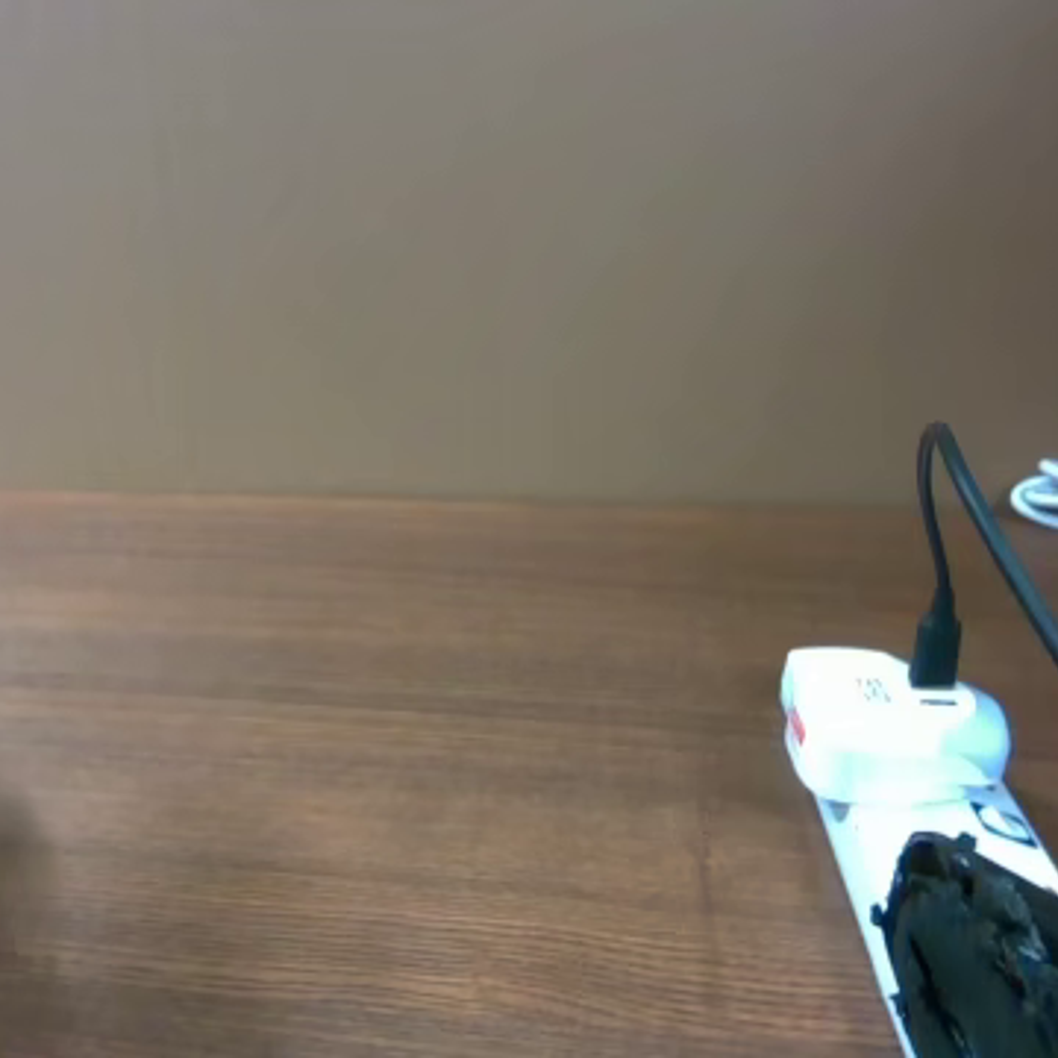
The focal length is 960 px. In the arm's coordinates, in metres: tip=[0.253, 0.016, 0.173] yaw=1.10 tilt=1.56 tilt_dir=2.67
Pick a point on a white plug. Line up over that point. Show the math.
White plug: at (883, 715)
Going straight down, the gripper lands: below the picture
Error right in the picture ≈ 0.156 m
Error up in the picture ≈ 0.204 m
Picture right, in the arm's axes = (cos(yaw), sin(yaw)) = (cos(1.10), sin(1.10)) = (0.454, 0.891)
Picture up, in the arm's axes = (-sin(yaw), cos(yaw)) = (-0.891, 0.454)
Move = error right × picture right + error up × picture up = 0.156 × (0.454, 0.891) + 0.204 × (-0.891, 0.454) = (-0.111, 0.232) m
Target = tip + move = (0.253, 0.016) + (-0.111, 0.232) = (0.142, 0.248) m
Length of the move = √((-0.111)² + 0.232²) = 0.257 m
Lined up before the move (within 0.02 m)? 0.257 ≥ 0.02, so no
